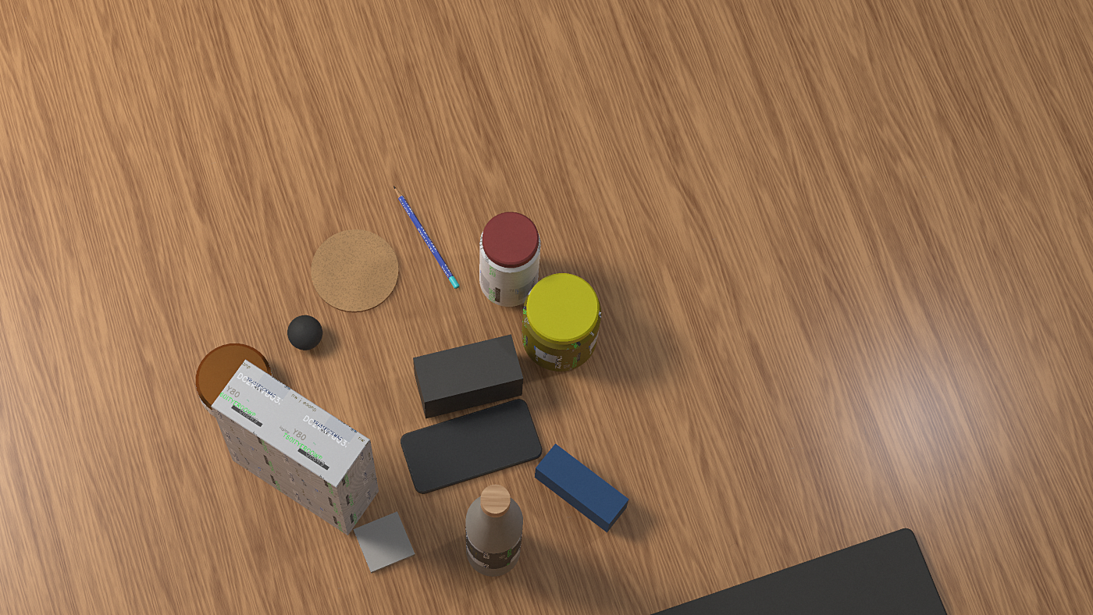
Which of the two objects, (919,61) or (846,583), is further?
(919,61)

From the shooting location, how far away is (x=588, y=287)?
2.387 meters

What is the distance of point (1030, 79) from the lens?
8.545 feet

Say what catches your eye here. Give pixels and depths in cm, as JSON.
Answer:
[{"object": "tile", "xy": [384, 542], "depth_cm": 238.6}, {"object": "box", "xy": [297, 446], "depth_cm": 220.4}]

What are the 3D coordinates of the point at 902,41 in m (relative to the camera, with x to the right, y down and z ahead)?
(0.430, -0.321, 2.615)

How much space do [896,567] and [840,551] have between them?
0.209 ft

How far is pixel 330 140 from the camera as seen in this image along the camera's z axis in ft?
8.362

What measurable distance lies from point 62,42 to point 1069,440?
1.265 metres

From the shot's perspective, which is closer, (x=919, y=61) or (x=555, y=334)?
(x=555, y=334)

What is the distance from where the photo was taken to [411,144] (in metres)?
2.550

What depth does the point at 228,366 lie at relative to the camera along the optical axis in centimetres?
241.7

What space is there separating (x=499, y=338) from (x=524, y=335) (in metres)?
0.037

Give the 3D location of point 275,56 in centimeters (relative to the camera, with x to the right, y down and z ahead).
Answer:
(-32.2, -29.9, 258.2)

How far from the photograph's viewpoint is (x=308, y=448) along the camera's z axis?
220.4 centimetres

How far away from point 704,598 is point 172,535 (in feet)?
1.931

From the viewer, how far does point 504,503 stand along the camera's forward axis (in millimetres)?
2175

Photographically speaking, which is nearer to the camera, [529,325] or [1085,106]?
[529,325]

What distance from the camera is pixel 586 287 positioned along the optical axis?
2.386 metres
